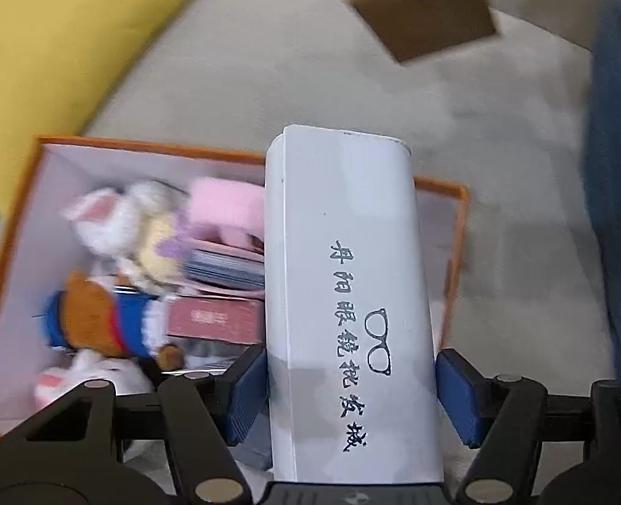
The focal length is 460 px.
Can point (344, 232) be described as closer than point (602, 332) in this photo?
Yes

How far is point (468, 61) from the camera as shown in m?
0.32

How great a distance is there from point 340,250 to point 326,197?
0.060ft

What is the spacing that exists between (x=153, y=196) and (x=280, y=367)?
6.00 inches

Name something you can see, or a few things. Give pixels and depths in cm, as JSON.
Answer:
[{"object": "white case", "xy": [347, 280], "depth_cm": 13.7}]

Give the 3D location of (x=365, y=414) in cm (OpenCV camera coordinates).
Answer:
(1.5, 4.6, 12.4)

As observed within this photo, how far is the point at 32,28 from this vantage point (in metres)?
0.33

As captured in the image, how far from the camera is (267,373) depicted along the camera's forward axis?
13.3 cm

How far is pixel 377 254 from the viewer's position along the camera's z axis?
141 millimetres

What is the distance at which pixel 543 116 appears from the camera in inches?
11.52

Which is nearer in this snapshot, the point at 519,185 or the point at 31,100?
the point at 519,185

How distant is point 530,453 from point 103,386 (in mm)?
86

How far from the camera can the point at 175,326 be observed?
0.20 m

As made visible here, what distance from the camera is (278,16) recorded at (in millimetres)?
387

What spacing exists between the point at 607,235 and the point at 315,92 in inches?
9.37

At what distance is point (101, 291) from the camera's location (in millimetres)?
239

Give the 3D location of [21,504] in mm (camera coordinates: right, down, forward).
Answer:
(-43, 36, 48)
